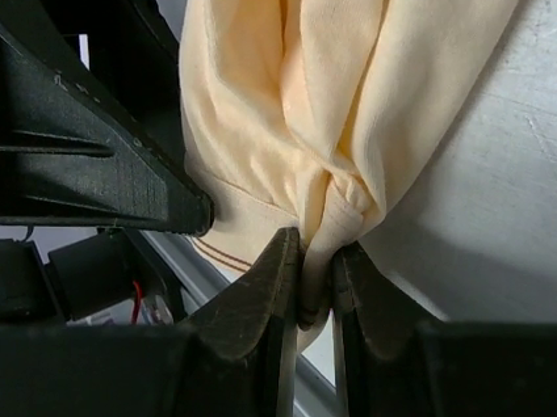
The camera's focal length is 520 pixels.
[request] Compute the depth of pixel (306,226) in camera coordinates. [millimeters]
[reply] 132 millimeters.
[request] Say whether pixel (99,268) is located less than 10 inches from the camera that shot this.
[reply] No.
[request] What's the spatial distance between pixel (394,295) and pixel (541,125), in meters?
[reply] 0.042 meters.
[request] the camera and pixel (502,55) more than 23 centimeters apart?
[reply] No.
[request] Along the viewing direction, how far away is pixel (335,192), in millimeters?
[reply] 123 millimeters.
